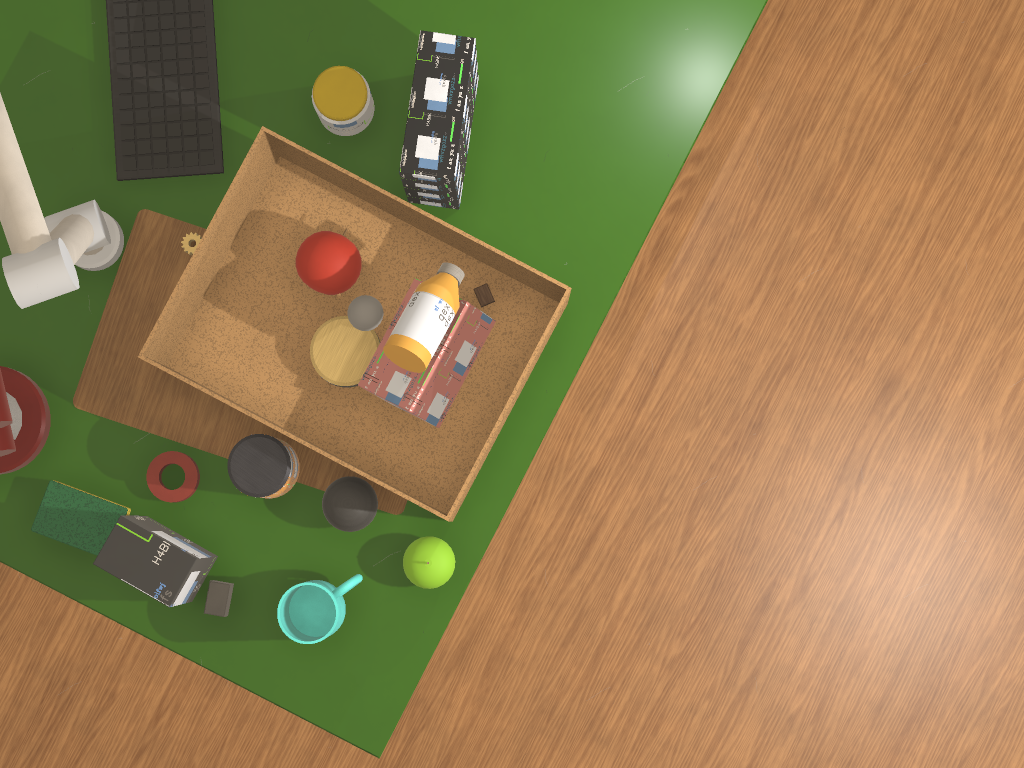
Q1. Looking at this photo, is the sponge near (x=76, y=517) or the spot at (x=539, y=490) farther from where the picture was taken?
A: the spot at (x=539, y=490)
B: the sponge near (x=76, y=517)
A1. A

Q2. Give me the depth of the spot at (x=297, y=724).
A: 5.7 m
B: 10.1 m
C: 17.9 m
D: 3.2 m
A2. D

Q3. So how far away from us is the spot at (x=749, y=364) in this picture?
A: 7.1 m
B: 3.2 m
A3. B

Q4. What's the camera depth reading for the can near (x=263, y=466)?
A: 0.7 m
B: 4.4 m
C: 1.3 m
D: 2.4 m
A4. D

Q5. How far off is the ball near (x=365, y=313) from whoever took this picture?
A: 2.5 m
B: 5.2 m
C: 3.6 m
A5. A

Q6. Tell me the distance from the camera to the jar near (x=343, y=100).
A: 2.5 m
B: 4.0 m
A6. A

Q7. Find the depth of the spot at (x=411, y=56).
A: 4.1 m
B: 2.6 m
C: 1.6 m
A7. B

